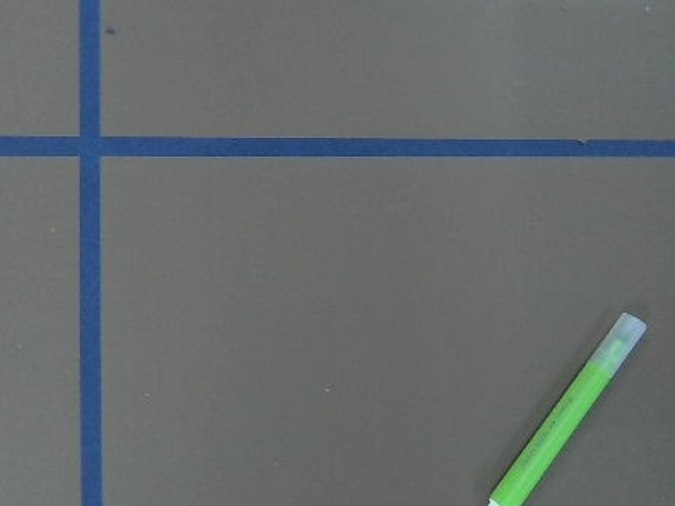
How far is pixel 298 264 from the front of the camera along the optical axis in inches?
14.96

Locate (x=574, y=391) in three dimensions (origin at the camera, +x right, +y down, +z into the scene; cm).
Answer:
(13.2, 7.7, 39.4)

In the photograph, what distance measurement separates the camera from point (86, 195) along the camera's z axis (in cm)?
36.4

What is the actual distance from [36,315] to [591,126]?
0.317 m

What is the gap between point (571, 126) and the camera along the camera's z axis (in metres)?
0.402

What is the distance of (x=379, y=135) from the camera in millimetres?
386

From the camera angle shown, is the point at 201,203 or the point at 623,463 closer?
the point at 201,203

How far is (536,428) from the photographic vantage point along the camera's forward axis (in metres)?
0.400

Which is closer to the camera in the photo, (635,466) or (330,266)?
(330,266)

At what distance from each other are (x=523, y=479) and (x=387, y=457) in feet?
0.245

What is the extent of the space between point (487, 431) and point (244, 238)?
171mm

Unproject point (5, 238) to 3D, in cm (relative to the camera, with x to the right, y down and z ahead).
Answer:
(-16.5, -0.7, 35.9)

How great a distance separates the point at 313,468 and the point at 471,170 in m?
0.182

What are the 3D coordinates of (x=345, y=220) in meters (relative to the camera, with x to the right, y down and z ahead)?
(0.005, -0.018, 0.383)

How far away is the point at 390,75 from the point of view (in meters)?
0.386

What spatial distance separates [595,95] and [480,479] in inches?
8.94

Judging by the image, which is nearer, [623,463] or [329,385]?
[329,385]

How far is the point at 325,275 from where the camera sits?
0.382 metres

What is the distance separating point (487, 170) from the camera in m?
0.395

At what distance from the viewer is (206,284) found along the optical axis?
14.69 inches

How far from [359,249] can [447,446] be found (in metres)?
0.119
